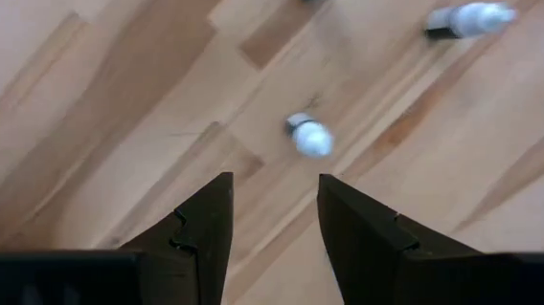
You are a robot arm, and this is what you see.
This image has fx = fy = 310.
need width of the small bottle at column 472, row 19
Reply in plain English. The estimated width of the small bottle at column 472, row 19 is 1.7 centimeters.
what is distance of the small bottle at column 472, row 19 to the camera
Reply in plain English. From where the picture was taken, the small bottle at column 472, row 19 is about 15.7 centimeters away.
